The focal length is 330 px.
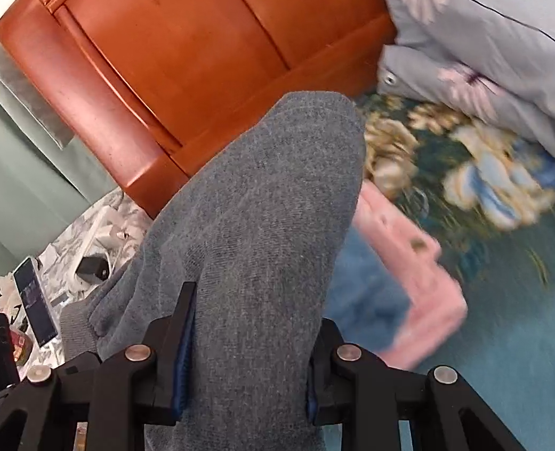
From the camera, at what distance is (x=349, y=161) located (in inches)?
4.85

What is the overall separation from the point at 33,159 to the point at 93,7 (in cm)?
46.7

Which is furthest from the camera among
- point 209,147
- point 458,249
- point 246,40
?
point 209,147

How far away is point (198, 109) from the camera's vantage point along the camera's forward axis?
0.589m

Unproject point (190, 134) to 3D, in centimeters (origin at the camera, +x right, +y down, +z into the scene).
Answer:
(-17.1, -18.0, 61.4)

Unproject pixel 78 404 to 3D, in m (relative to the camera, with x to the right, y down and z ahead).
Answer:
(-0.047, 0.045, 0.061)

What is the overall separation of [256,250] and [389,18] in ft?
2.201

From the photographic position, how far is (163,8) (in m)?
0.463

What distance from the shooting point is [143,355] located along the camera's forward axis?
0.076 meters

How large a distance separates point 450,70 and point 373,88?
0.224m

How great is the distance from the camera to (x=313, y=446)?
0.077 meters

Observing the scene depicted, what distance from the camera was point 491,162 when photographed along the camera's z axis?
0.374 m

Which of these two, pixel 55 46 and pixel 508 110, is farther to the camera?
pixel 55 46

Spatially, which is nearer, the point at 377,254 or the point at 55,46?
the point at 377,254

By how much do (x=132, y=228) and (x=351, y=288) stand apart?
1.585 ft

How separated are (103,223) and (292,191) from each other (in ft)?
1.894

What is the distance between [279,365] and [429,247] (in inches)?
9.71

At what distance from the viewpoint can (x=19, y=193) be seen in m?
0.720

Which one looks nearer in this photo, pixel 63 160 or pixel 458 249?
pixel 458 249

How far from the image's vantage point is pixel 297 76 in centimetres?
59.8

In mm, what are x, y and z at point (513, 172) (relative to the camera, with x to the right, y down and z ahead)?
(314, -63, 346)

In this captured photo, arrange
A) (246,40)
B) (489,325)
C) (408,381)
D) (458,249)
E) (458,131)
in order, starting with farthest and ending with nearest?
1. (246,40)
2. (458,131)
3. (458,249)
4. (489,325)
5. (408,381)

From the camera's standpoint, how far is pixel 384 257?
0.287 metres
